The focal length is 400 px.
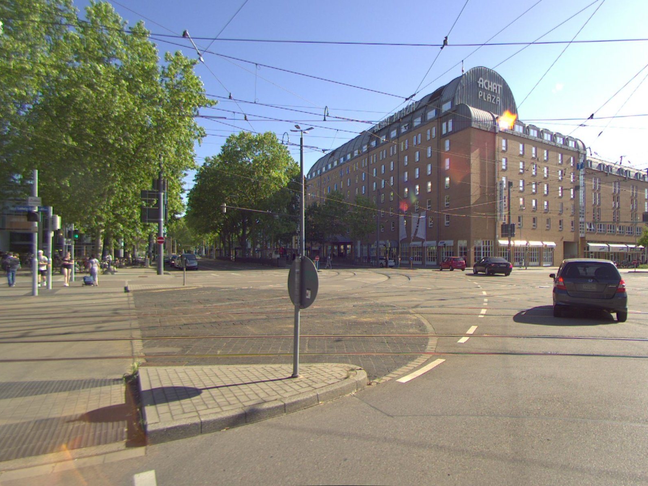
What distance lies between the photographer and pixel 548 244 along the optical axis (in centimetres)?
6551

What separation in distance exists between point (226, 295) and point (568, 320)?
35.7ft

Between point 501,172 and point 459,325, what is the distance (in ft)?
188

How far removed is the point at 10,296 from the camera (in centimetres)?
1449

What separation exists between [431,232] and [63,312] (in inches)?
2264

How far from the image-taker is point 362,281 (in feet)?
71.4

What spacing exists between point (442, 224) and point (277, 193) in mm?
26253

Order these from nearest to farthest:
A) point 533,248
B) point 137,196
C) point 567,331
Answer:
point 567,331
point 137,196
point 533,248

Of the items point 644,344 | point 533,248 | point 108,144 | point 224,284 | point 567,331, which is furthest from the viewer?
point 533,248

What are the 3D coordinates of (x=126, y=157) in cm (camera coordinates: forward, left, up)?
(3459, 1645, 687)

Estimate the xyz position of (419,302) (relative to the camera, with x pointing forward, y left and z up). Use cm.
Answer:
(1257, -308, -184)

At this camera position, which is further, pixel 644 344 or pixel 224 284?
pixel 224 284

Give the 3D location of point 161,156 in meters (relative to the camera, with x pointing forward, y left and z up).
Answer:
(34.84, 13.75, 7.09)

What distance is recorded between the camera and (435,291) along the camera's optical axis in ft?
52.8

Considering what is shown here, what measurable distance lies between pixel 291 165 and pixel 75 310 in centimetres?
5851

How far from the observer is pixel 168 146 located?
1216 inches

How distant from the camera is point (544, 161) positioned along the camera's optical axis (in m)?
64.9

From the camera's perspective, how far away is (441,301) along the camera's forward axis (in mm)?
12771

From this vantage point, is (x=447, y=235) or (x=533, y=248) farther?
(x=533, y=248)

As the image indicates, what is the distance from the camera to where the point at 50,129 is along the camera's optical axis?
26.0 metres

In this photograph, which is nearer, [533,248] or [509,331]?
[509,331]

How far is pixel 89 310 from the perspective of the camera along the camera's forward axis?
11291mm

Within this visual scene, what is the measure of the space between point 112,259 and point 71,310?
37025mm
